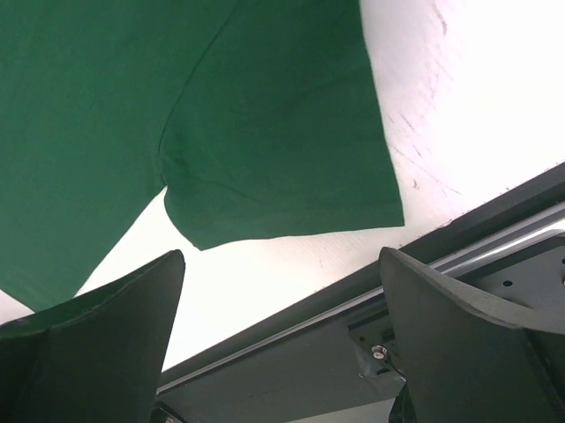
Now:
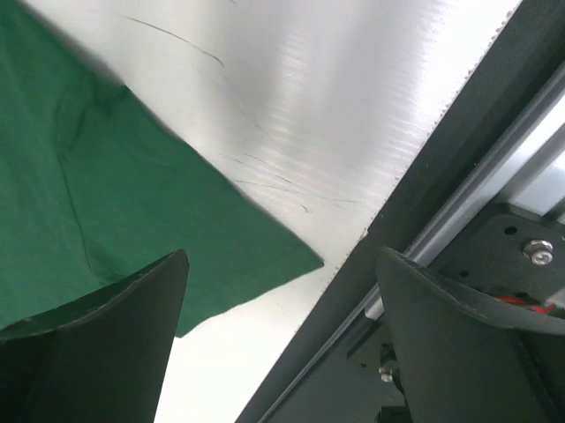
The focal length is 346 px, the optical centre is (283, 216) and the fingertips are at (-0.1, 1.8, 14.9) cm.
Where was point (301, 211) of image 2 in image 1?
[410, 185]
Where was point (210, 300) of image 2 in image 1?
[263, 220]
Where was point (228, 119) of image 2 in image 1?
[411, 79]
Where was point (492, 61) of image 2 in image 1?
out of view
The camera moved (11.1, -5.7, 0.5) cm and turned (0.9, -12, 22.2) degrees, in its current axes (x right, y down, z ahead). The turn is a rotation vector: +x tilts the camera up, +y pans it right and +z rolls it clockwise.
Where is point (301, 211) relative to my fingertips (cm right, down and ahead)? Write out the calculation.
In image 1: (410, 185)
Lens distortion: small
With the camera's turn undone = (410, 185) rotated by (-0.9, 12, -22.2) degrees = (475, 122)
Shift in x = 475 - 301 = 174 px
Pixels from centre = 475 - 283 = 192 px
Depth = (focal length × move right - pixels from centre × move ahead) / shift = (346 × 11.1 - 192 × 0.5) / 174 = (3840.6 - 96) / 174 = 3744.6 / 174 = 21.5 cm
Right of the camera = (x - centre x) × depth / focal length = (301 - 283) × 21.5 / 346 = 1.1 cm
Down from the camera = (y - centre y) × depth / focal length = (211 - 216) × 21.5 / 346 = -0.3 cm
Offset = (right, down, depth) - fingertips = (1.1, -0.3, 21.5) - (-0.1, 1.8, 14.9) = (1.2, -2.1, 6.6) cm
Between the fingers? no
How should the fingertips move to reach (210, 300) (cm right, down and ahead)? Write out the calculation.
In image 1: (263, 220)
Lens distortion: small
With the camera's turn undone = (263, 220) rotated by (-0.9, 12, -22.2) degrees = (338, 219)
Shift in x = 338 - 210 = 128 px
Pixels from centre = 338 - 283 = 55 px
Depth = (focal length × move right - pixels from centre × move ahead) / shift = (346 × 11.1 - 55 × 0.5) / 128 = (3840.6 - 27.5) / 128 = 3813.1 / 128 = 29.8 cm
Right of the camera = (x - centre x) × depth / focal length = (210 - 283) × 29.8 / 346 = -6.3 cm
Down from the camera = (y - centre y) × depth / focal length = (300 - 216) × 29.8 / 346 = 7.2 cm
Offset = (right, down, depth) - fingertips = (-6.3, 7.2, 29.8) - (-0.1, 1.8, 14.9) = (-6.2, 5.4, 14.9) cm
Between the fingers? no
